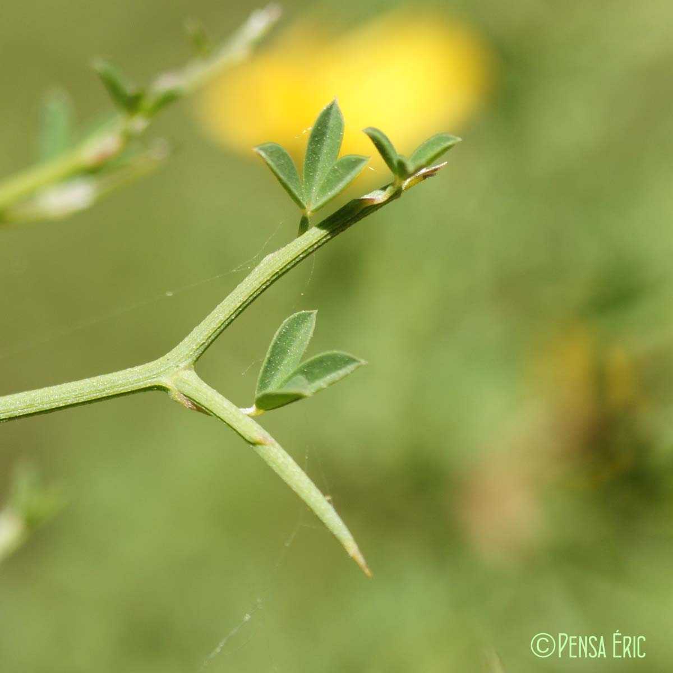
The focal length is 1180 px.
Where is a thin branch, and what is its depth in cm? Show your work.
Position in the image: (269, 455)
Endpoints: (182, 370), (370, 575)
Size in pixels = √((370 - 182)² + (575 - 370)²) = 278 px
Physical size ≈ 1.6 cm
Distance = focal length · physical size / size in pixels = 1180 · 1.6 / 278 = 6.8 cm
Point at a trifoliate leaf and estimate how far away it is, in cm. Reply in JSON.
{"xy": [322, 149], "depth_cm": 7.6}
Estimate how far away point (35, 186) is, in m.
0.089
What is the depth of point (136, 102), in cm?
8.9
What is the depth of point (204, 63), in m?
0.095
